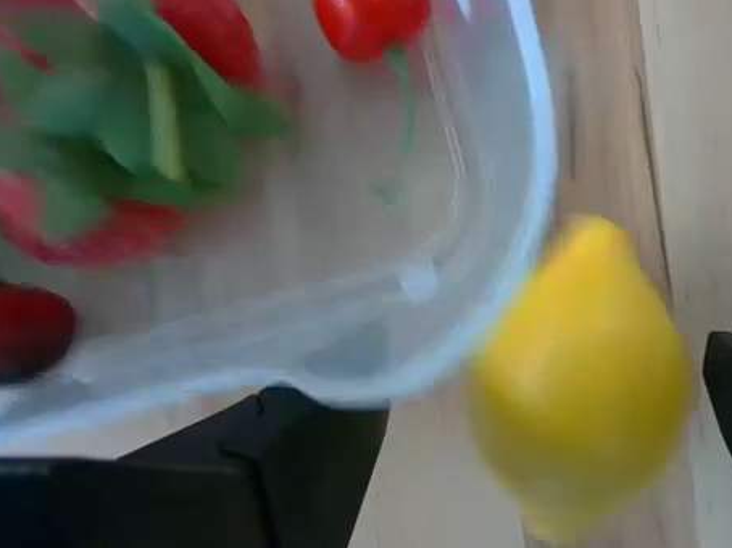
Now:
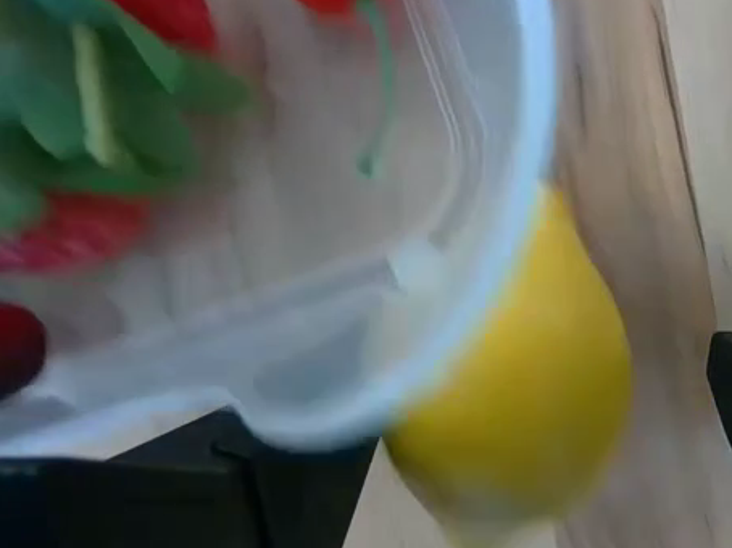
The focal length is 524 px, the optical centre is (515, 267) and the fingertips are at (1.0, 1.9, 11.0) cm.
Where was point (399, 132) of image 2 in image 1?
[413, 169]
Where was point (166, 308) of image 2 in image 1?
[193, 304]
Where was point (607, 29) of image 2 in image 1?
[597, 90]
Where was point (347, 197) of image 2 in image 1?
[361, 218]
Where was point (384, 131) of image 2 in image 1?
[401, 169]
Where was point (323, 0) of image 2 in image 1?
[359, 52]
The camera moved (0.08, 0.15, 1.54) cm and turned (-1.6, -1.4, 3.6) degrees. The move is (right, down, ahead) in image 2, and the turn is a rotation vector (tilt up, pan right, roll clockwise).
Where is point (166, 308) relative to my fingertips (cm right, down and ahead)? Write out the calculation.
Match in image 1: (193, 304)
Lens distortion: small
With the camera's turn undone = (193, 304) rotated by (1.6, 1.4, -3.6) degrees = (213, 308)
Shift in x = 213 − 166 = 47 px
Pixels from centre = 213 − 515 = -302 px
Depth = (focal length × move right − pixels from centre × move ahead) ÷ shift = (524 × 0.08 − (-302) × 1.54) ÷ 47 = (41.92 − (-465.08)) ÷ 47 = 507 ÷ 47 = 10.8 cm
Right of the camera = (x − centre x) × depth ÷ focal length = (166 − 515) × 10.8 ÷ 524 = -7.2 cm
Down from the camera = (y − centre y) × depth ÷ focal length = (308 − 267) × 10.8 ÷ 524 = 0.8 cm
From the fingertips = (right, down, depth) − fingertips = (-7.2, 0.8, 10.8) − (1.0, 1.9, 11.0) = (-8.2, -1.1, -0.2) cm
Between the fingers? no
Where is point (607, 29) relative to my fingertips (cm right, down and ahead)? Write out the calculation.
Match in image 1: (597, 90)
Lens distortion: small
With the camera's turn undone = (597, 90) rotated by (1.6, 1.4, -3.6) degrees = (599, 68)
Shift in y = 68 − 29 = 39 px
Pixels from centre = 68 − 267 = -199 px
Depth = (focal length × move down − pixels from centre × move ahead) ÷ shift = (524 × 0.15 − (-199) × 1.54) ÷ 39 = (78.6 − (-306.46)) ÷ 39 = 385.06 ÷ 39 = 9.9 cm
Right of the camera = (x − centre x) × depth ÷ focal length = (607 − 515) × 9.9 ÷ 524 = 1.7 cm
Down from the camera = (y − centre y) × depth ÷ focal length = (29 − 267) × 9.9 ÷ 524 = -4.5 cm
From the fingertips = (right, down, depth) − fingertips = (1.7, -4.5, 9.9) − (1.0, 1.9, 11.0) = (0.7, -6.4, -1.1) cm
Between the fingers? no
